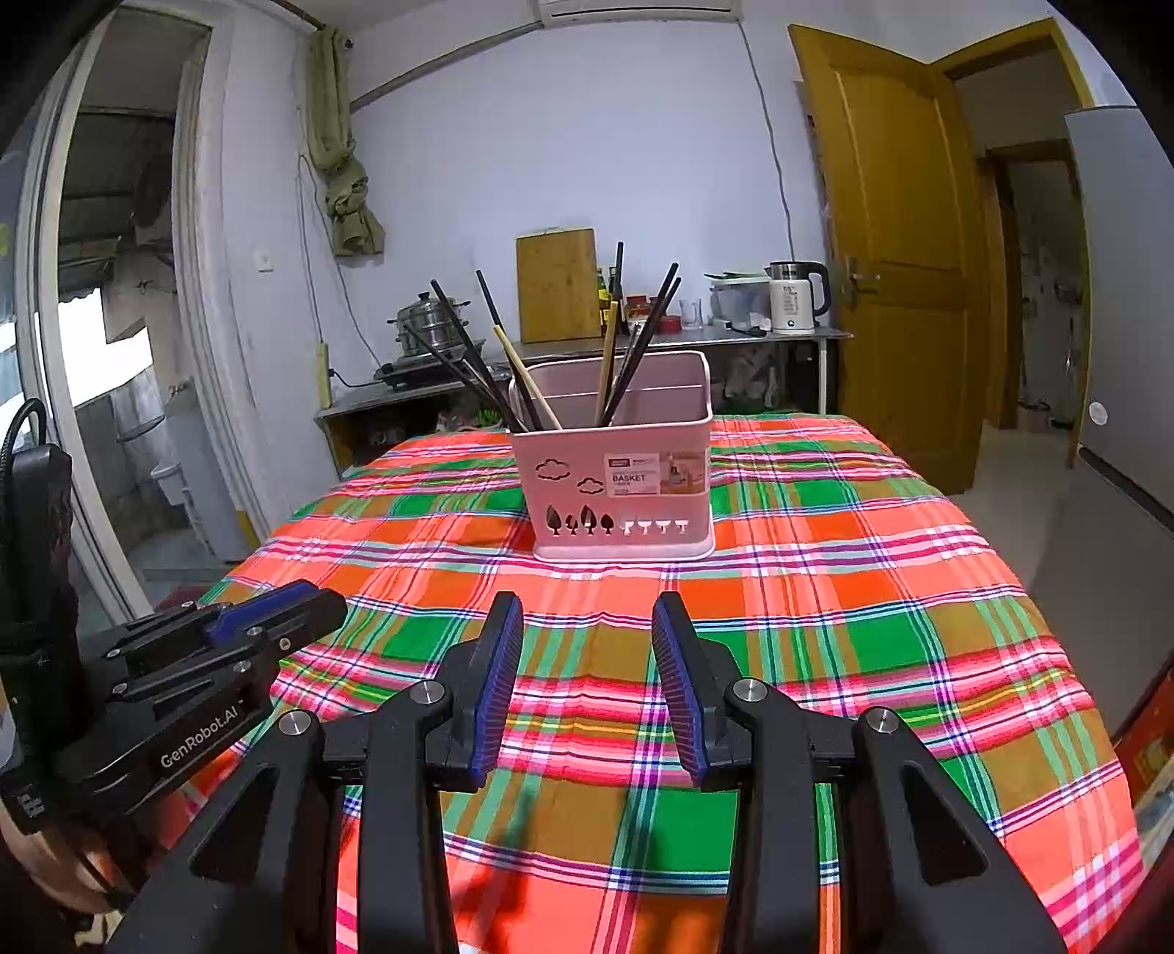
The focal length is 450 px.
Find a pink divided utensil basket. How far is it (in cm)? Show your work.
Pixel: (621, 492)
Edges: (517, 462), (709, 454)
Apparent size = sqrt((709 - 517)^2 + (462 - 454)^2) = 192 px
Actual size ≈ 13.9 cm
Distance = focal length * actual size / apparent size = 450 * 13.9 / 192 = 32.6 cm
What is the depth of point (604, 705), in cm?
22.4
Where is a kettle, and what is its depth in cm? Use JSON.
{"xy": [792, 296], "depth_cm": 120.7}
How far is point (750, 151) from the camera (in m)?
1.352
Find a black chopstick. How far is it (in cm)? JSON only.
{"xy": [519, 385], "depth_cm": 34.7}
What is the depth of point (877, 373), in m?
1.361
